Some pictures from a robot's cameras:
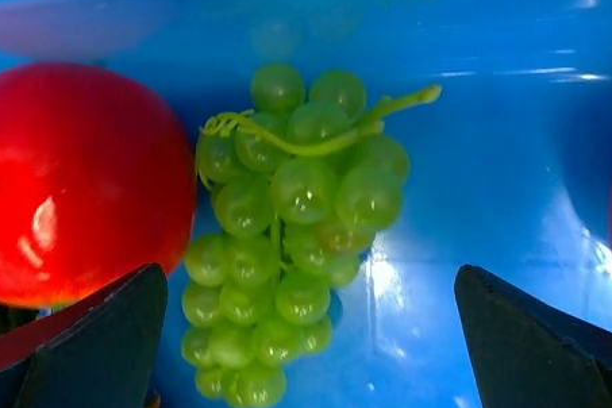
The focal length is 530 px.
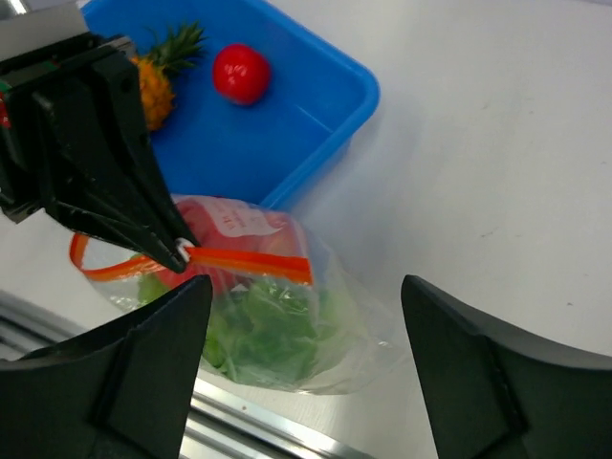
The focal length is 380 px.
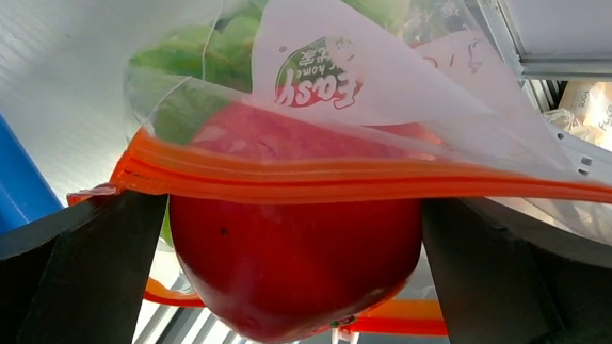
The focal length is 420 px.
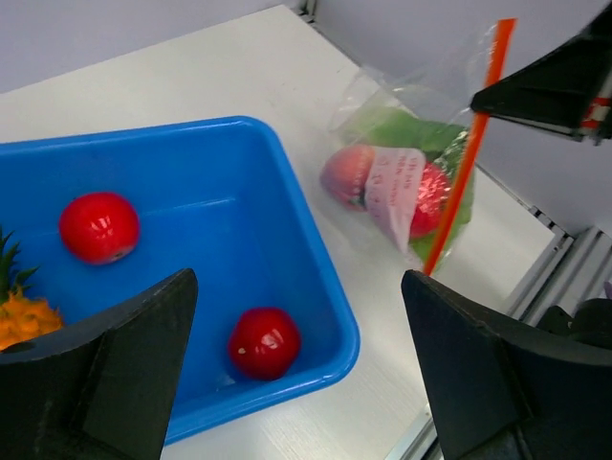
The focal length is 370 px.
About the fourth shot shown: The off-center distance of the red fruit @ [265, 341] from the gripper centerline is 4.0 centimeters to the left.
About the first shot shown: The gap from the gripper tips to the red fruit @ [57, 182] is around 7.6 centimeters.
